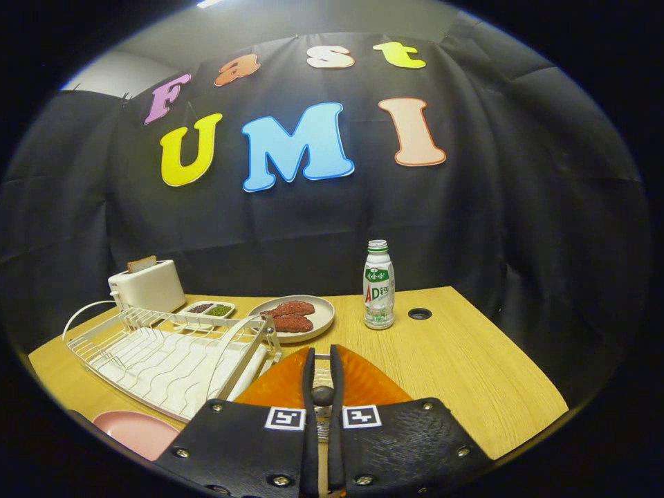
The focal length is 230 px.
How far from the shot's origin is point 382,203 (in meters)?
0.609

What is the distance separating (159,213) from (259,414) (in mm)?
888

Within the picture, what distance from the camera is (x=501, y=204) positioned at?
0.582m

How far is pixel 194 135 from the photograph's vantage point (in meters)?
0.615

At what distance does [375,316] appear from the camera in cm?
41.5

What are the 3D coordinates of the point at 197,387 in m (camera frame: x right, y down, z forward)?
(-0.197, 0.232, 0.227)

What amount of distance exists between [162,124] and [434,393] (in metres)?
1.247

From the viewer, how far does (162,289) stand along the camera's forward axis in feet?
1.625

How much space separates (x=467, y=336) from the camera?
33.7 centimetres

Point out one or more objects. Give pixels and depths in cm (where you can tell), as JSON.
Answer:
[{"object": "pink plate", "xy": [136, 432]}, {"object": "white wire dish rack", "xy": [165, 356]}, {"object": "orange plate", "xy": [367, 384], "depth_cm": 8.8}, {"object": "white toaster", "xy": [146, 287], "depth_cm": 43.5}, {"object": "small two-part dish", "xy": [209, 309], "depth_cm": 53.2}, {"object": "curved wire handle", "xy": [234, 346]}]

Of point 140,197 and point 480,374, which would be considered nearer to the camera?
point 480,374

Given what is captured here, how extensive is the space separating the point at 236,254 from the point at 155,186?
1.573 ft

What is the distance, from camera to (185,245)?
671 mm

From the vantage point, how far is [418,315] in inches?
18.25

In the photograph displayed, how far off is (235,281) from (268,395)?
26.22 inches

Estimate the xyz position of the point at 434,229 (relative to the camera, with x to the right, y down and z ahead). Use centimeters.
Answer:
(29.8, -6.8, 61.1)

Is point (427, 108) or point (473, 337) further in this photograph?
point (427, 108)

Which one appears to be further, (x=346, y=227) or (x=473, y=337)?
(x=346, y=227)
